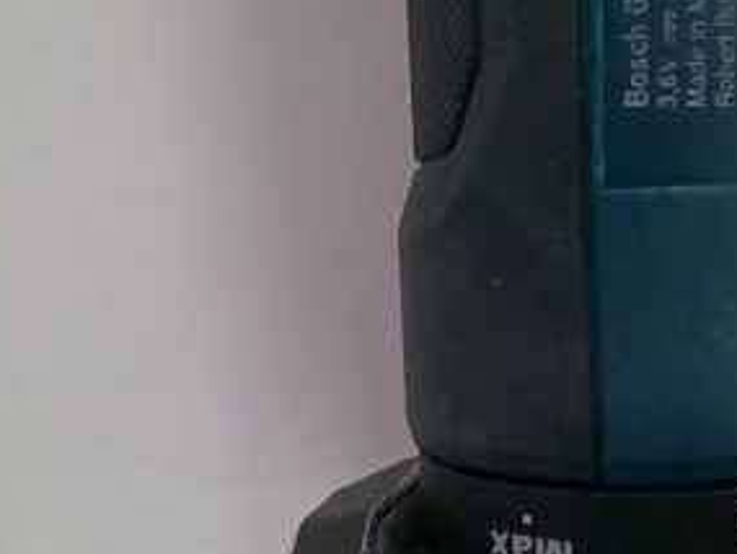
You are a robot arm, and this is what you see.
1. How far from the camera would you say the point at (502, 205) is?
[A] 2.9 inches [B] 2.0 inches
A
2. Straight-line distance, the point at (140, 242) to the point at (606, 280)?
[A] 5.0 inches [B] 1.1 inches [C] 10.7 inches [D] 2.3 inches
D
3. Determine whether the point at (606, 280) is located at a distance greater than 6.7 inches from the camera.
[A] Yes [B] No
B
